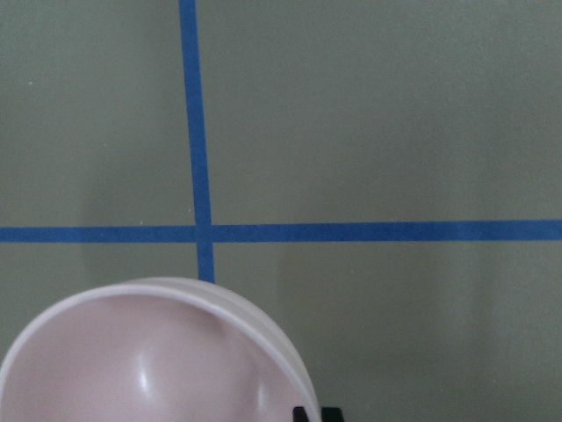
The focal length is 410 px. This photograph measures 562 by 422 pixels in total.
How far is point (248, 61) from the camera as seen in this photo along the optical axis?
0.723 feet

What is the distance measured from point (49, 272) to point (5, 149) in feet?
0.278

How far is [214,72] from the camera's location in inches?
8.87

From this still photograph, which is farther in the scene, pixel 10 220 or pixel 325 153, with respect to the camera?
pixel 10 220

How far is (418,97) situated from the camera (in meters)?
0.202

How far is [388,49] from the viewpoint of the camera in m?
0.203

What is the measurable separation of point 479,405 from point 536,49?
176mm

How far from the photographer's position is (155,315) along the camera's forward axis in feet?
0.630

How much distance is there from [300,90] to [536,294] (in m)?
0.155

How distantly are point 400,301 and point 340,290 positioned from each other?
3.2cm

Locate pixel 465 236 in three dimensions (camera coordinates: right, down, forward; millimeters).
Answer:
(92, 13, 201)

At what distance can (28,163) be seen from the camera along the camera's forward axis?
25.8 centimetres

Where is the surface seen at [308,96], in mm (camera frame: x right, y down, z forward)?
(15, -60, 214)

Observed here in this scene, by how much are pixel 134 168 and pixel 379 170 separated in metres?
0.142

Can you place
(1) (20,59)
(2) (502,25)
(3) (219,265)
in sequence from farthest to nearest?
1. (1) (20,59)
2. (3) (219,265)
3. (2) (502,25)

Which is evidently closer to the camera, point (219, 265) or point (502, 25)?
point (502, 25)

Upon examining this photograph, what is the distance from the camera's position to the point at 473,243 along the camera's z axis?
0.658ft

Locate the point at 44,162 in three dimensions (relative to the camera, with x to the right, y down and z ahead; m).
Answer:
(-0.150, -0.030, 0.255)

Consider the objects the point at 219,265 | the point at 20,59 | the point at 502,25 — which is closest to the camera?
the point at 502,25

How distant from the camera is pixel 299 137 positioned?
0.217 meters

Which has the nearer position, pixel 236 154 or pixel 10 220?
pixel 236 154

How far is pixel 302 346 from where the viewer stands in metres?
0.225

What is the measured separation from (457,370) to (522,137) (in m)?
0.120
